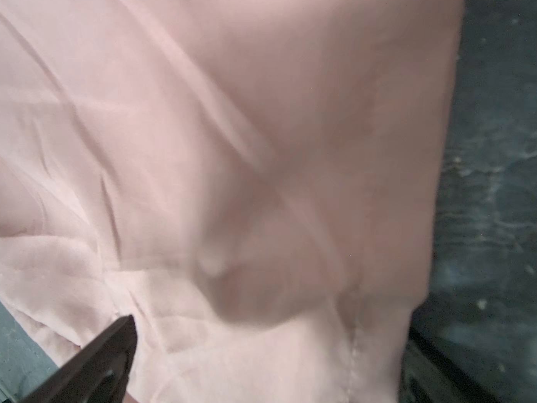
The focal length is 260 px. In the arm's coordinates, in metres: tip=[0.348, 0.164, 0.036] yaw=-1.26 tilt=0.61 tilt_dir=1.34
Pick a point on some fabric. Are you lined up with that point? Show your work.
Fabric: at (179, 119)
Going straight down, the gripper lands at: (282, 305)
Error right in the image ≈ -0.033 m
Error up in the image ≈ 0.070 m
Image right, in the arm's axes = (cos(yaw), sin(yaw)) = (cos(-1.26), sin(-1.26)) = (0.306, -0.952)
Image up, in the arm's axes = (-sin(yaw), cos(yaw)) = (0.952, 0.306)
Move = error right × image right + error up × image up = -0.033 × (0.306, -0.952) + 0.070 × (0.952, 0.306) = (0.057, 0.053) m
Target = tip + move = (0.348, 0.164) + (0.057, 0.053) = (0.405, 0.217) m
Length of the move = √(0.057² + 0.053²) = 0.078 m
Lined up (within 0.02 m)? 0.078 ≥ 0.02, so no
